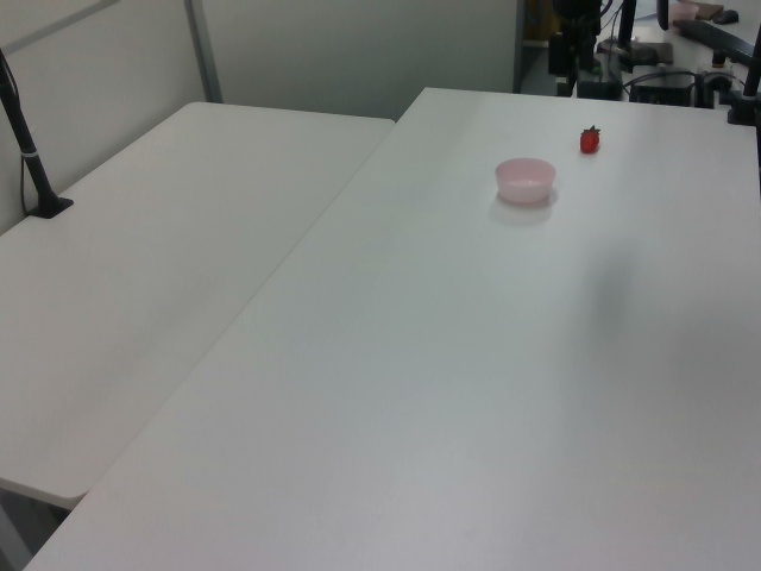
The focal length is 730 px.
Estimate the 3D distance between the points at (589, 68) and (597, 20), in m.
0.071
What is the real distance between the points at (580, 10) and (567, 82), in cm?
10.2
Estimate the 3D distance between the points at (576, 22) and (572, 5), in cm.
2.7
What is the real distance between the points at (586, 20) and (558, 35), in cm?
7.7
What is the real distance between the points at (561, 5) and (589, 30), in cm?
7.9
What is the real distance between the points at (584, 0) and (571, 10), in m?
0.021
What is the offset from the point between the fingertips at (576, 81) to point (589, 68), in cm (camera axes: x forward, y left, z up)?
2.2, -2.6, 2.7
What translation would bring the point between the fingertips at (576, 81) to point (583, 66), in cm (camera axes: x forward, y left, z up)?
2.5, -1.8, 3.1
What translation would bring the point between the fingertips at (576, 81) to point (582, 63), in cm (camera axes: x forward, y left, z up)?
2.3, -1.6, 3.4
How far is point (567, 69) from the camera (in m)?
1.032
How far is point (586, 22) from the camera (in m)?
1.051
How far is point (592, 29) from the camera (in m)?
1.068
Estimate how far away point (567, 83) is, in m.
1.062
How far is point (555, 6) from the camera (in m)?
1.018
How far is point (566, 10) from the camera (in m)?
1.008
